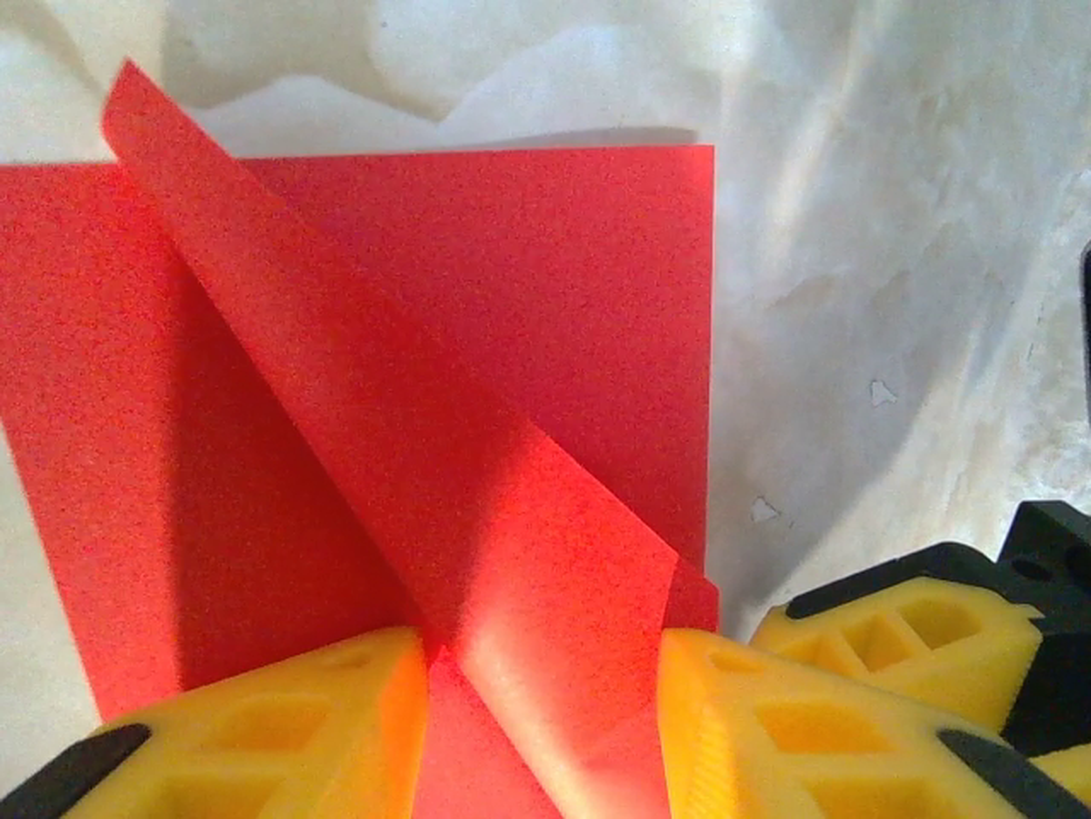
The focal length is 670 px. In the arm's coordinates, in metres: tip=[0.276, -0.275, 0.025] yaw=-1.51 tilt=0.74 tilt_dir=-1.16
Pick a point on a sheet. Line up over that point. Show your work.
Sheet: pixel (510, 256)
Where the gripper would land: (539, 660)
Error right in the picture ≈ 0.003 m
Error up in the picture ≈ 0.055 m
Picture right, in the arm's axes = (cos(yaw), sin(yaw)) = (cos(-1.51), sin(-1.51)) = (0.061, -0.998)
Picture up, in the arm's axes = (-sin(yaw), cos(yaw)) = (0.998, 0.061)
Move = error right × picture right + error up × picture up = 0.003 × (0.061, -0.998) + 0.055 × (0.998, 0.061) = (0.055, 0.000) m
New position = tip + move = (0.276, -0.275) + (0.055, 0.000) = (0.331, -0.275) m
Length of the move = √(0.055² + 0.000²) = 0.055 m
Lined up already (within 0.02 m)? 0.055 ≥ 0.02, so no
